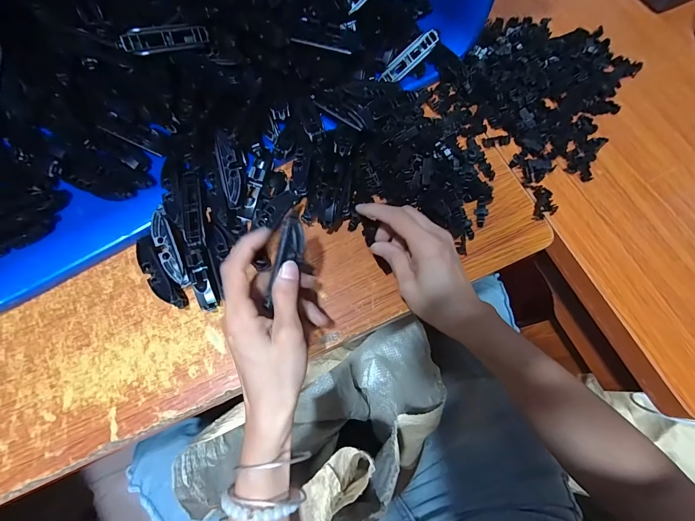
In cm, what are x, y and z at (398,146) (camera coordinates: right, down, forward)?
(5.4, -12.1, 35.8)

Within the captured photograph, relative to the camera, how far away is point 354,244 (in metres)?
0.35

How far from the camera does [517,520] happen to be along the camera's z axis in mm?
344

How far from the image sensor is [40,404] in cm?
28.8

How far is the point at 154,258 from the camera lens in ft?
1.04

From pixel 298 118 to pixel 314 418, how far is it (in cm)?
38.8

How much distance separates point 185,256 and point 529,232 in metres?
0.35

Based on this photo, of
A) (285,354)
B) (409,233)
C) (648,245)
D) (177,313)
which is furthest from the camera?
(648,245)

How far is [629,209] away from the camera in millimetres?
376

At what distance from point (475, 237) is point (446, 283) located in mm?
110

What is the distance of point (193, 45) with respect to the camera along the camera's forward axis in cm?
32.8

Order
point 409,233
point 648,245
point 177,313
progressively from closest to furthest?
point 409,233, point 177,313, point 648,245

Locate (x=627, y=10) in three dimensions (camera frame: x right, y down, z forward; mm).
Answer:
(393, -351, 475)

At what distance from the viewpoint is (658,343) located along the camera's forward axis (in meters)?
0.33

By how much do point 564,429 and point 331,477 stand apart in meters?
0.21

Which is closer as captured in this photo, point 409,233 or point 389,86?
point 409,233

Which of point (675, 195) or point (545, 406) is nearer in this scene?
point (545, 406)

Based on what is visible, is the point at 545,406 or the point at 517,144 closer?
the point at 545,406

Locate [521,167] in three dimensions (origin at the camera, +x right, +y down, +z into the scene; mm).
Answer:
(195, -104, 381)

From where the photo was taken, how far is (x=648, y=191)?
1.264 feet

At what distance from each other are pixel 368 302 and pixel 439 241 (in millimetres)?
96

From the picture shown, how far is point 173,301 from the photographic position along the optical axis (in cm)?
30.7

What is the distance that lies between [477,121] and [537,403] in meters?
0.30
